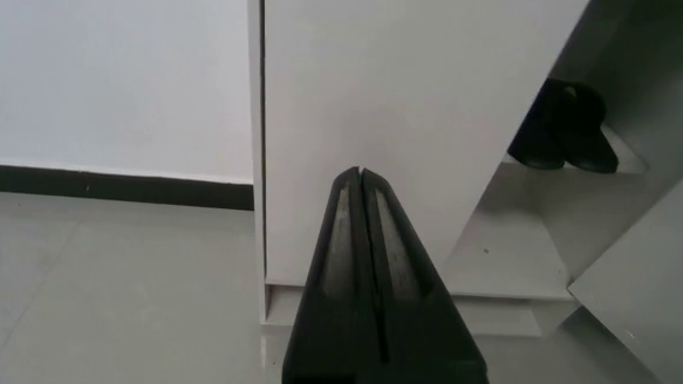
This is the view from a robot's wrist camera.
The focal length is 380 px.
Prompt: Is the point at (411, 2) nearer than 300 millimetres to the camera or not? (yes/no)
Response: Yes.

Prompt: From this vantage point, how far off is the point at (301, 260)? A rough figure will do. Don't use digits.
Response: Three hundred fifty-two millimetres.

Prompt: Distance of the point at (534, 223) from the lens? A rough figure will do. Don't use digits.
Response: Five hundred one millimetres.

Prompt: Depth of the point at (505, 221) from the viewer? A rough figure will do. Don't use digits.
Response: Four hundred ninety-five millimetres.

